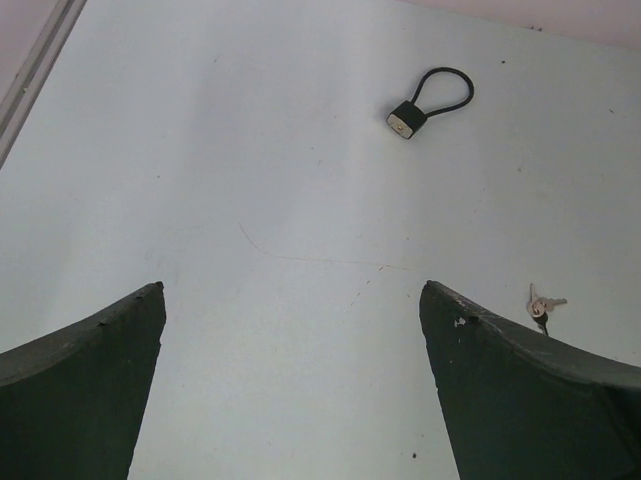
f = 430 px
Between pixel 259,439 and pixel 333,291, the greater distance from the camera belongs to pixel 333,291.
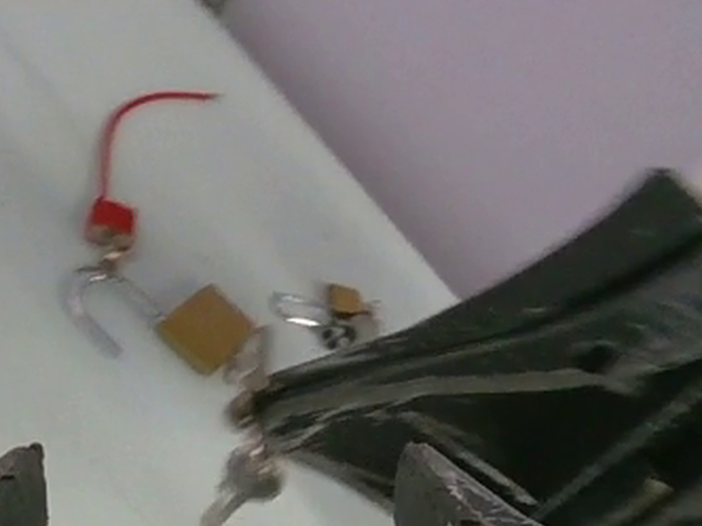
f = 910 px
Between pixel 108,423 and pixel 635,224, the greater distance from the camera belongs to pixel 108,423.
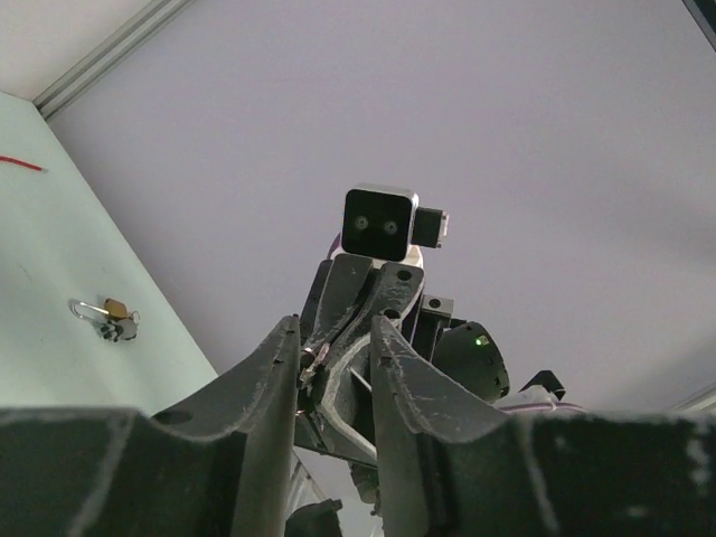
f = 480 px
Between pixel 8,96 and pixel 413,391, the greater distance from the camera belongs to pixel 8,96.
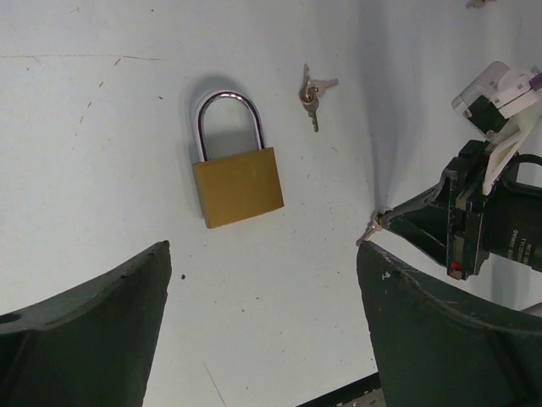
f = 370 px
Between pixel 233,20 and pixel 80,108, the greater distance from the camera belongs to pixel 233,20.
